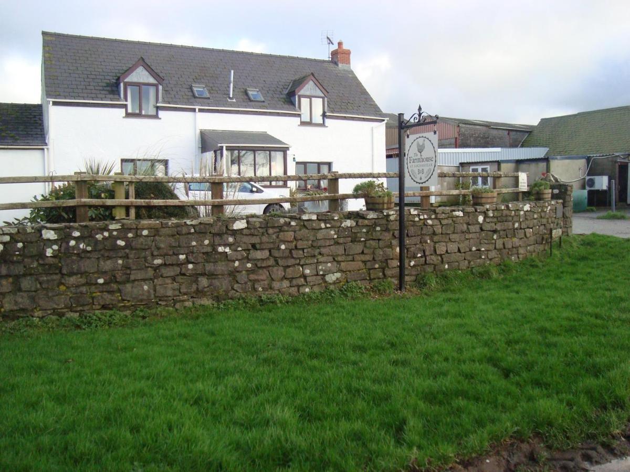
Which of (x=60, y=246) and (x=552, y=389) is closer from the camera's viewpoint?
(x=552, y=389)

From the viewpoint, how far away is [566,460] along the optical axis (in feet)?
11.7

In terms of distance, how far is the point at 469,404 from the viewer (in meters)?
4.12

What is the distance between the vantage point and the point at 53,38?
77.7 feet

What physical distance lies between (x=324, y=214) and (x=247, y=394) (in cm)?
458

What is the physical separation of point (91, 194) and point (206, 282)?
221 cm

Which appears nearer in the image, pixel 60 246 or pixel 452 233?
pixel 60 246

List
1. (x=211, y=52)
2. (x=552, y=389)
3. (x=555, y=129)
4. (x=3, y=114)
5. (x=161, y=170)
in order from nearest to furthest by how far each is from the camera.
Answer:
1. (x=552, y=389)
2. (x=161, y=170)
3. (x=3, y=114)
4. (x=211, y=52)
5. (x=555, y=129)

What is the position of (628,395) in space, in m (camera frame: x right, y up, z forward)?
(2.42, -1.24, 4.24)

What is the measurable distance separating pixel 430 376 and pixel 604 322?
2.72 m

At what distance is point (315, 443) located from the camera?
356cm

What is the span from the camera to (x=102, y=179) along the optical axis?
287 inches

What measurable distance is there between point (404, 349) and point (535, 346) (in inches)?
50.4

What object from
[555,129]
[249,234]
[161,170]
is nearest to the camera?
[249,234]

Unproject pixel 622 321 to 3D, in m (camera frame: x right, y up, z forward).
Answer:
(3.50, -0.98, 6.25)

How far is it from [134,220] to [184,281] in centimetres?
108

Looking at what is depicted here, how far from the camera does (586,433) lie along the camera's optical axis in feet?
12.6

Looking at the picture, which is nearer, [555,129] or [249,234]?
[249,234]

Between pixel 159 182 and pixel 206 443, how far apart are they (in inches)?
205

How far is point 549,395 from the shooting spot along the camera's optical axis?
4285 millimetres

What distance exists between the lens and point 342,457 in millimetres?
3441

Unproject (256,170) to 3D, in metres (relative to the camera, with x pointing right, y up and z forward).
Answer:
(-2.58, 2.90, 24.36)

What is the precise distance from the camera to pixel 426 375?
474 cm
